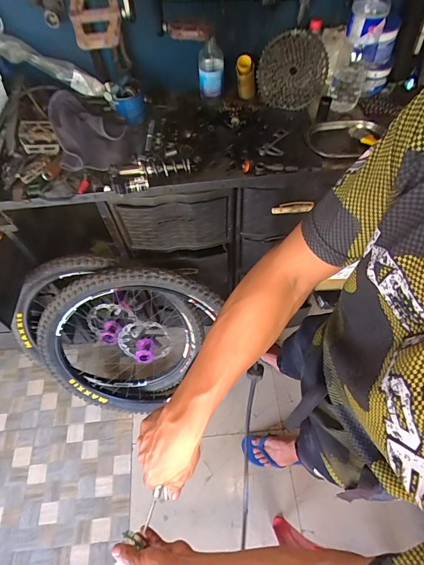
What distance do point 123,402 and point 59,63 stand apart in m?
1.18

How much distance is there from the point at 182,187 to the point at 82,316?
665mm

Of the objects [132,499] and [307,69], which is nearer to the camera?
[307,69]

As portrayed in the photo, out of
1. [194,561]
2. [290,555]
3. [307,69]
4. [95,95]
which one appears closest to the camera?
[290,555]

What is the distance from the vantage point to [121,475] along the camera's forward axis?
126.2 centimetres

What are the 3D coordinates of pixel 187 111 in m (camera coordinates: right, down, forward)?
(-0.073, -0.500, 0.968)

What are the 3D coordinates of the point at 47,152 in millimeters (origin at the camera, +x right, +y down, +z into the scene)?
(-420, -331, 845)

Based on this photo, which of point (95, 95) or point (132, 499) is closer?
point (95, 95)

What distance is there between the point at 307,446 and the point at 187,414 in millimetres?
380

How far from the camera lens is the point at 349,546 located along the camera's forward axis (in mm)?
1104

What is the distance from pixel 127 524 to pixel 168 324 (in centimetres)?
73.1

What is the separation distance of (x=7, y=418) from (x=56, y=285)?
0.69 m

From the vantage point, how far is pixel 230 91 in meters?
1.01

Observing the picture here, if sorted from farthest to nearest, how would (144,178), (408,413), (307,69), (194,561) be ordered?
(307,69) → (144,178) → (194,561) → (408,413)

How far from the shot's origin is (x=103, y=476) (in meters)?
1.26

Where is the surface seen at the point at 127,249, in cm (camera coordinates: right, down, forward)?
(-27.1, -10.7, 106.1)

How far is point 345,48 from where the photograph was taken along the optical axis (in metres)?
0.90

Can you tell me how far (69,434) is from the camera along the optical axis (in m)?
1.35

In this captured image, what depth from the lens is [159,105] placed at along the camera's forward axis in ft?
3.35

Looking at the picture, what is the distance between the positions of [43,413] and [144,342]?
622 millimetres

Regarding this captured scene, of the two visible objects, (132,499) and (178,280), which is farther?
(132,499)

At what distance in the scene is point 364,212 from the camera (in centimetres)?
31.5

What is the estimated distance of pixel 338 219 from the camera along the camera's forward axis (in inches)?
13.08
